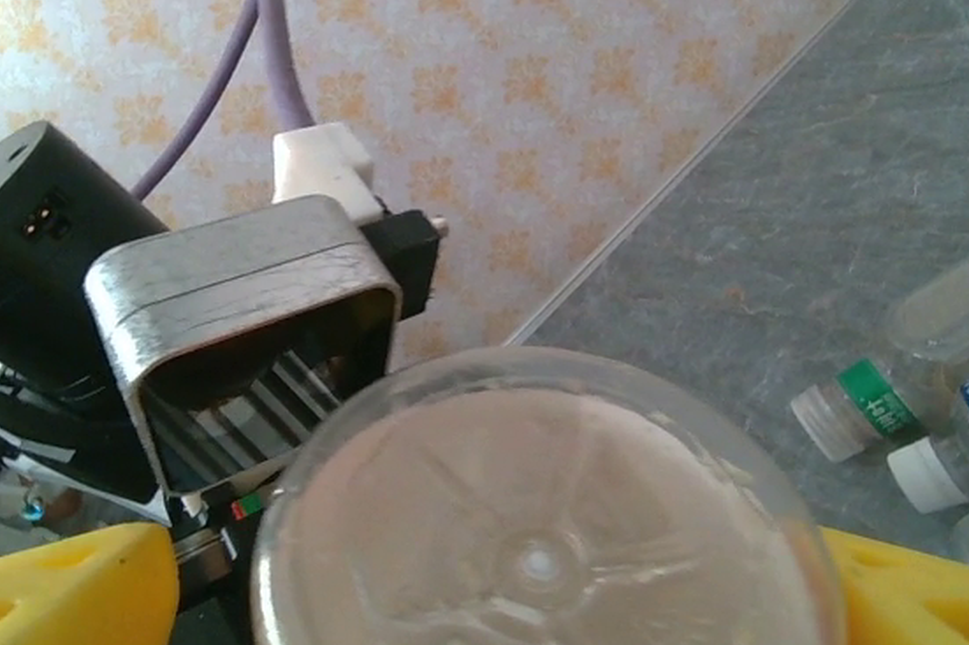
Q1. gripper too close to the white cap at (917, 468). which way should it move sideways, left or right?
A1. left

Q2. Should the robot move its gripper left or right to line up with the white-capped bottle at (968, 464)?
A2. right

